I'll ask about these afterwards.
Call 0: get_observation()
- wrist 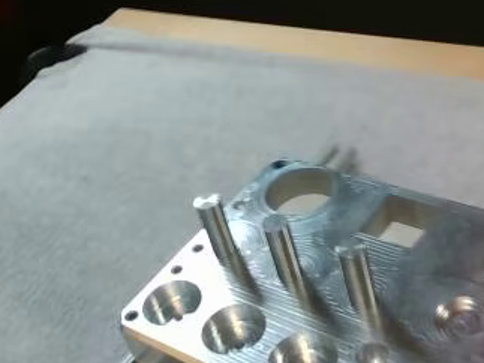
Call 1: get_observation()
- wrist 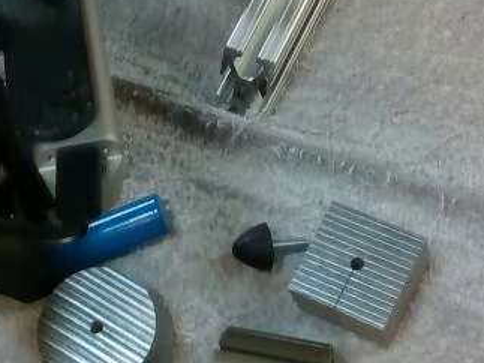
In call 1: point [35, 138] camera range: 257 mm
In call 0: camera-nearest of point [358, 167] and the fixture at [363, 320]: The fixture at [363, 320]
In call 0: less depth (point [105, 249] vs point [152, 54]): Point [105, 249]
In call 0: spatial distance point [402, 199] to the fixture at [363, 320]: 104 mm
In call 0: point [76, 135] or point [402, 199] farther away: Point [76, 135]
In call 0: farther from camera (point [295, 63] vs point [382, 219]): Point [295, 63]
